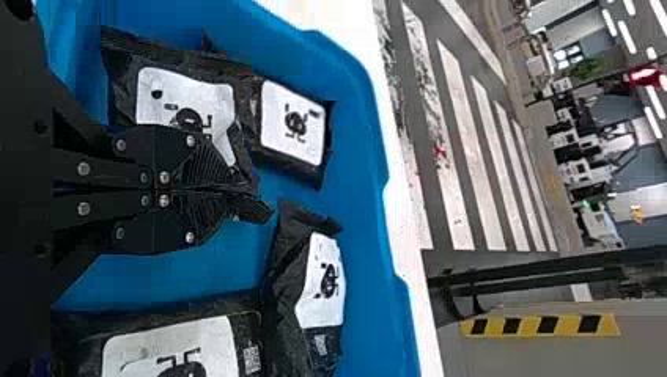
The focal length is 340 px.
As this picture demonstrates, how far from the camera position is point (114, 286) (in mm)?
183

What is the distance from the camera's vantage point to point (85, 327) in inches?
5.95

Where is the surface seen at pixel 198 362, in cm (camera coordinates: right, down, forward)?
(-7.4, 9.3, 18.0)

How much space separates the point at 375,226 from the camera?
0.29 metres

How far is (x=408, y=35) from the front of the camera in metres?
2.93

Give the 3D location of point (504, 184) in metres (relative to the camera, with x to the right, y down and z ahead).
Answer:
(1.899, -0.030, 3.895)

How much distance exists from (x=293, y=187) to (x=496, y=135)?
14.675 ft

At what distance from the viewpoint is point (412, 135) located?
2.41 m

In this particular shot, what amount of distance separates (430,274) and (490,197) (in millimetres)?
1676

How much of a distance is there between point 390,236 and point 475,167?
3138 mm

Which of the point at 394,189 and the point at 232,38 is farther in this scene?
the point at 394,189

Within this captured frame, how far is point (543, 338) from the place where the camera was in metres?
1.82

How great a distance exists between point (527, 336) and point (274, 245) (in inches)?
83.38

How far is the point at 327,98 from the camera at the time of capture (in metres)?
0.33

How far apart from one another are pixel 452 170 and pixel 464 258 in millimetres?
733

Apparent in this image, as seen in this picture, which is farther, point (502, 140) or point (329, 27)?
point (502, 140)

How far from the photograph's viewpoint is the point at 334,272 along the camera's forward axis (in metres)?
0.26

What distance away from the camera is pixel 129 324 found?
16.2cm

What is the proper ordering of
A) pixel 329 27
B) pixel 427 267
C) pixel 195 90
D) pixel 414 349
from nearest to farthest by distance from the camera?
1. pixel 195 90
2. pixel 414 349
3. pixel 329 27
4. pixel 427 267

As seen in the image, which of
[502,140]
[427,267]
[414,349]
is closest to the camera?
[414,349]

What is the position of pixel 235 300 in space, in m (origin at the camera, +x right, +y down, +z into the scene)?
(-0.066, 0.073, 0.217)

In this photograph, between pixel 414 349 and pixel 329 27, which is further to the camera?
pixel 329 27

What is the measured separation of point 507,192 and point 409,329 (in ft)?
13.46
